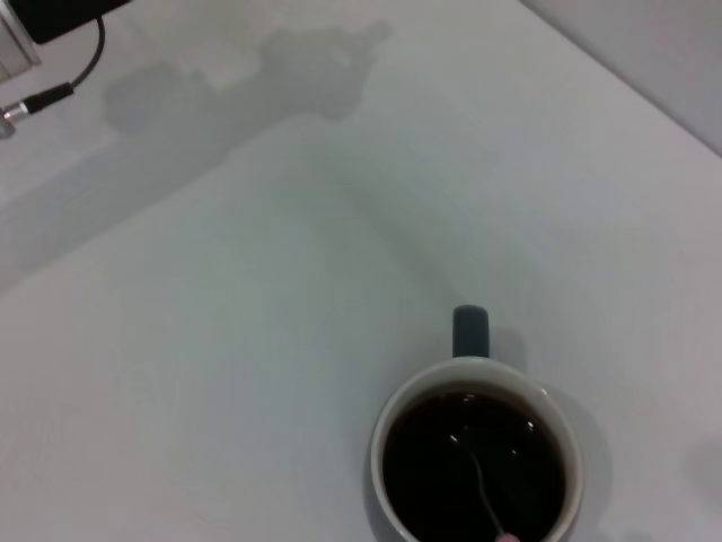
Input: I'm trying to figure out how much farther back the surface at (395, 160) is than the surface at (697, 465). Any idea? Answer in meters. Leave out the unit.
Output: 0.093
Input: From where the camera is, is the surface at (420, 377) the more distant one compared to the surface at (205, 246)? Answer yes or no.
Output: no
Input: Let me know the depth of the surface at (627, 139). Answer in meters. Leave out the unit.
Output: 0.421
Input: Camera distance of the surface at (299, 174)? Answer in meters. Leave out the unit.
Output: 0.424
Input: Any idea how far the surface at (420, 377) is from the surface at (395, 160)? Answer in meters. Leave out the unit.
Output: 0.184
